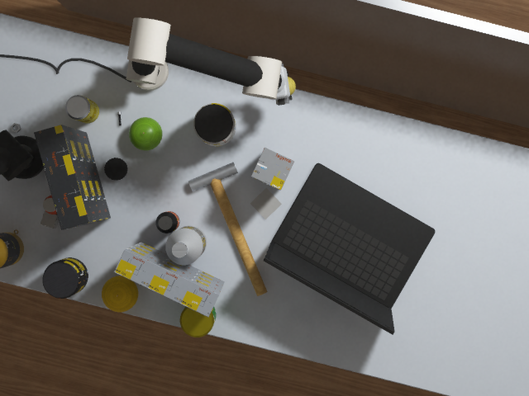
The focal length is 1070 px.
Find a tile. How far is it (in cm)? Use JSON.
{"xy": [265, 203], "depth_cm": 240.2}
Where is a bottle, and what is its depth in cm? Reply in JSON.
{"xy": [186, 245], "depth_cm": 213.1}
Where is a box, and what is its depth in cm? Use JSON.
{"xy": [72, 176], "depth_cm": 210.2}
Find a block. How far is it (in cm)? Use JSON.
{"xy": [50, 220], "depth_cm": 237.3}
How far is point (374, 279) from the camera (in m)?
2.393
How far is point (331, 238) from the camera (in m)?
2.392
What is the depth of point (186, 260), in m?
2.194
